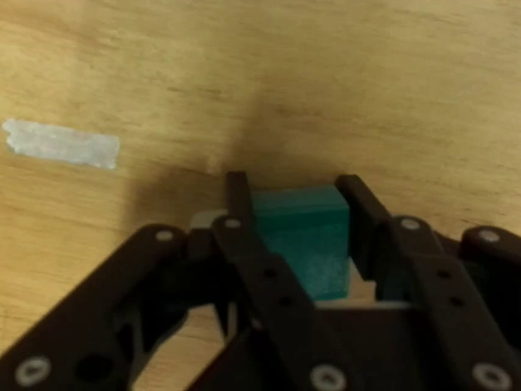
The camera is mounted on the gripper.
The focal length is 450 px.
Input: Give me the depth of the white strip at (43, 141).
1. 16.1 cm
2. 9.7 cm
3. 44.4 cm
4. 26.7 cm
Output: 1.
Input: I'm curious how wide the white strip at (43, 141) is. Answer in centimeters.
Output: 1.2 cm
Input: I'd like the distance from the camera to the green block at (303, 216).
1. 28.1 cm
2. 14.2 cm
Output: 2.
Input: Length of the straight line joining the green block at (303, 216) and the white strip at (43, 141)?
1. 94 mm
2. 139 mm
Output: 1.
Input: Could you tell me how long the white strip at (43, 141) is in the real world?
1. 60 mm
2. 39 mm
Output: 2.
